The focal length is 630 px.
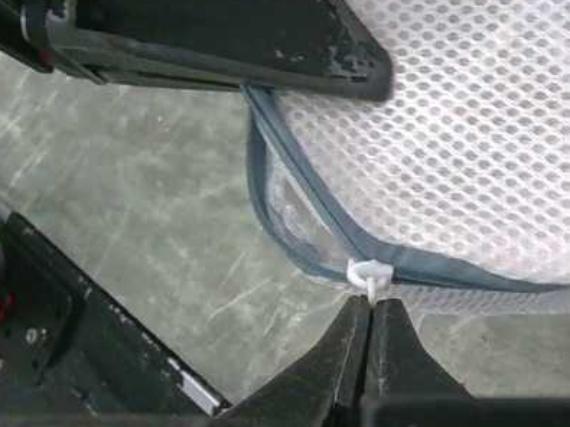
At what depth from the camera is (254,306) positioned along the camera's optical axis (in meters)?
0.362

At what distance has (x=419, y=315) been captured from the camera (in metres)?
0.298

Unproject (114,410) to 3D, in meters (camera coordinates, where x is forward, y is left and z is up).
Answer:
(0.415, 0.105, -0.124)

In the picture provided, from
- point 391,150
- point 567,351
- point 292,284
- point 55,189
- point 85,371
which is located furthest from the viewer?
point 55,189

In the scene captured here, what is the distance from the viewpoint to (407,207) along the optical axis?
16.3 cm

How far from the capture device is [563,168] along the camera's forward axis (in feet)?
0.493

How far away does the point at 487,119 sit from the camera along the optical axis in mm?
159

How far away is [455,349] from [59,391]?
0.286 m

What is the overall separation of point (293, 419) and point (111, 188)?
0.398 metres

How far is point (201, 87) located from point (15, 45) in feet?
0.149

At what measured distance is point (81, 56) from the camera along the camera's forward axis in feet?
0.527

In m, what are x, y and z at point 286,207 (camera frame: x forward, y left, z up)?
(0.177, -0.001, 0.002)

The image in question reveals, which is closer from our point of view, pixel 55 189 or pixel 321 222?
pixel 321 222

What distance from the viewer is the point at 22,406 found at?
470 millimetres

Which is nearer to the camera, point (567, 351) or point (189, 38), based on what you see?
point (189, 38)

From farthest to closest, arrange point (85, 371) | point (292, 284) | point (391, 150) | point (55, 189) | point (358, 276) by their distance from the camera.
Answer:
point (55, 189)
point (85, 371)
point (292, 284)
point (391, 150)
point (358, 276)

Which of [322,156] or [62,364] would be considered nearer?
[322,156]

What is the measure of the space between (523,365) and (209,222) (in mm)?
207

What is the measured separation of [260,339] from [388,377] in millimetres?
271

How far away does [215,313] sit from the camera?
0.379m

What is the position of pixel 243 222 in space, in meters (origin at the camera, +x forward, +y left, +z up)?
(0.377, 0.023, -0.006)

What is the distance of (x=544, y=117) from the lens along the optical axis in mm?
152

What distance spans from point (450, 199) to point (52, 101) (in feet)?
1.378
